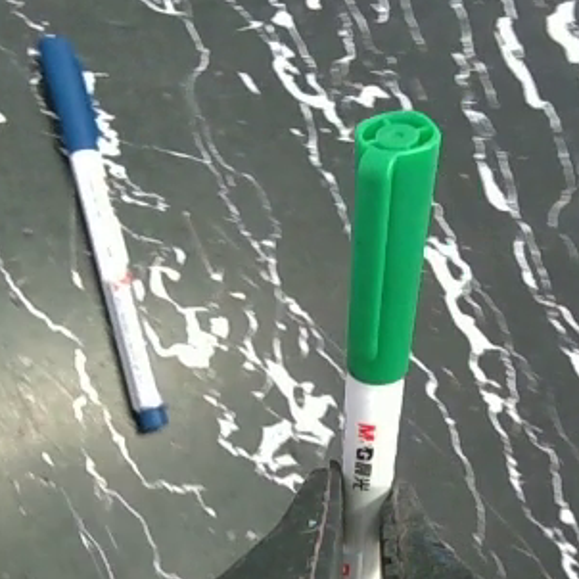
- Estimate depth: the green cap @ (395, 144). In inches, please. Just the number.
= 4.1
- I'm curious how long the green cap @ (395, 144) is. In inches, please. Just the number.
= 1.6
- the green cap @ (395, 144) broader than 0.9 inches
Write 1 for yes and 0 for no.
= 0
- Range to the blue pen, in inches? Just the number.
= 10.3
